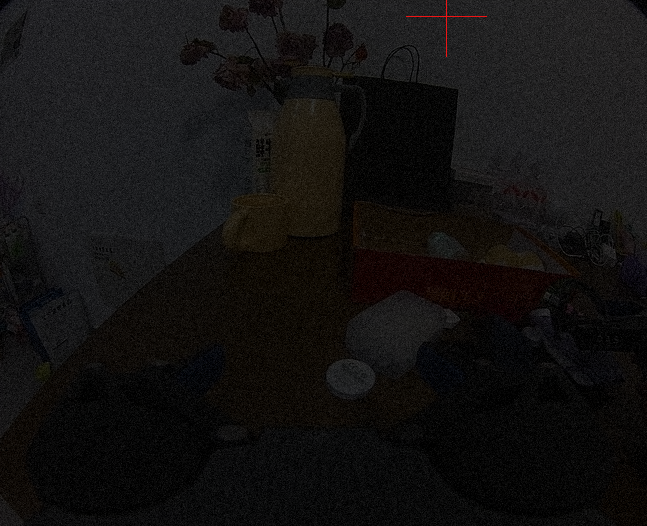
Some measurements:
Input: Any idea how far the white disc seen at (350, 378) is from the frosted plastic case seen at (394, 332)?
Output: It comes to 54 mm.
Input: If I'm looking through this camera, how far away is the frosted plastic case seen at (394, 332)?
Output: About 246 mm.
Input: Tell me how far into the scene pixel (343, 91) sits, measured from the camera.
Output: Pixel (343, 91) sits about 481 mm away.
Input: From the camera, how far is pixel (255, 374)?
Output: Around 249 mm.
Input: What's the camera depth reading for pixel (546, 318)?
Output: Its depth is about 292 mm.
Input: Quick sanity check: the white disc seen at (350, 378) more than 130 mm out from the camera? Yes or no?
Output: Yes
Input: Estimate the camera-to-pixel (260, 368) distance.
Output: About 255 mm.
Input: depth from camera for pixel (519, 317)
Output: It's about 301 mm away.
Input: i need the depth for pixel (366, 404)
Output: Close to 224 mm.
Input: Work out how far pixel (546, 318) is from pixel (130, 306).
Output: roughly 512 mm
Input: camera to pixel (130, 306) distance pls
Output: Estimated at 319 mm.
